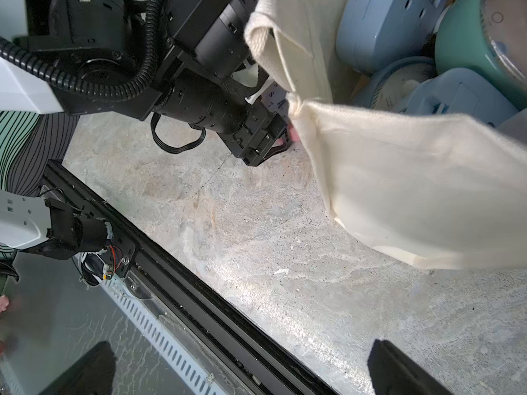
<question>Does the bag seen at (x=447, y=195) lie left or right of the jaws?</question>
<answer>right</answer>
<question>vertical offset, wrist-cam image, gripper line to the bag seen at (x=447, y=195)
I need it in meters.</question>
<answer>up 0.039</answer>
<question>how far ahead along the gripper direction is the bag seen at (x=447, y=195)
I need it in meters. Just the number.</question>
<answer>0.048</answer>
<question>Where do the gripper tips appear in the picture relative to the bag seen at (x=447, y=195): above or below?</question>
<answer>below</answer>
